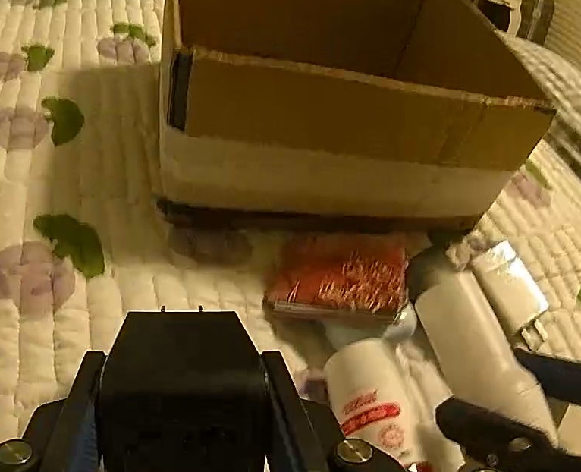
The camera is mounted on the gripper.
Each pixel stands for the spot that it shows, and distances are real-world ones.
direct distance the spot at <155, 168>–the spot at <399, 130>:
139 mm
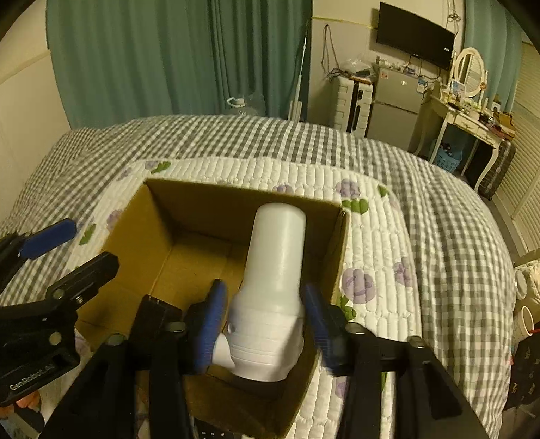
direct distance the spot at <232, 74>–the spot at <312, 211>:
2182 mm
